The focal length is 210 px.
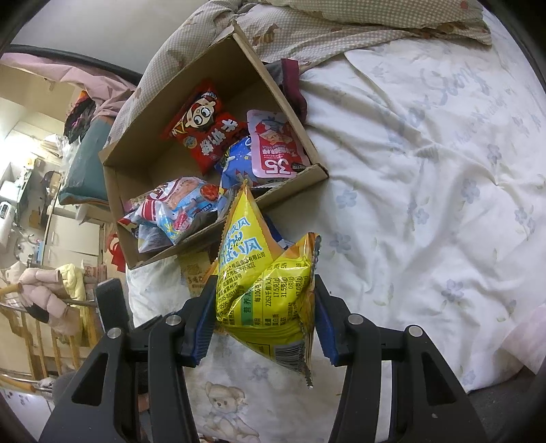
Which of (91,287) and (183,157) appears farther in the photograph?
(91,287)

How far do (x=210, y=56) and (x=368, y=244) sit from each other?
0.863 feet

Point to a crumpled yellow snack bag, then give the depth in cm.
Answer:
(263, 273), 9.2 cm

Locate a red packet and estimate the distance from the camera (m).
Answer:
[205,133], 0.232 m

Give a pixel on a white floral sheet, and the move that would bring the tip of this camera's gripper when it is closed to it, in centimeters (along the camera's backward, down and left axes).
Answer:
[427, 164], offset (-1.9, -9.6, -15.2)

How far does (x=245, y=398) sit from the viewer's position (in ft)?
0.66

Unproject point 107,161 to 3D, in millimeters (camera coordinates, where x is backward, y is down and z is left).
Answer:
(-254, -104, 251)

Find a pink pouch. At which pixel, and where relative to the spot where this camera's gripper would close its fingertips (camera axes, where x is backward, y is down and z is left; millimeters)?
[276,147], offset (-73, -117, -11)

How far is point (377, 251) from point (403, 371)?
0.14 m

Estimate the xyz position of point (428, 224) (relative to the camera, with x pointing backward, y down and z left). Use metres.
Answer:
(-0.139, -0.002, -0.138)

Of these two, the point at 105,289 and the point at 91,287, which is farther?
the point at 91,287

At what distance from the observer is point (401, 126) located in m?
0.17

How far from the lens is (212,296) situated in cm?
9.6

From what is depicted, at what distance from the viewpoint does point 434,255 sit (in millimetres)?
137

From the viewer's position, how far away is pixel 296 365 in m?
0.10

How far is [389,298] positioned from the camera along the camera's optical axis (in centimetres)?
15.5

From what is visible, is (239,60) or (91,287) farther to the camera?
(91,287)

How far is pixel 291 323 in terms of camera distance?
0.09 m

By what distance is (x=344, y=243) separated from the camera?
0.20 m

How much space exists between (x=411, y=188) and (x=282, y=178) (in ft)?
0.41
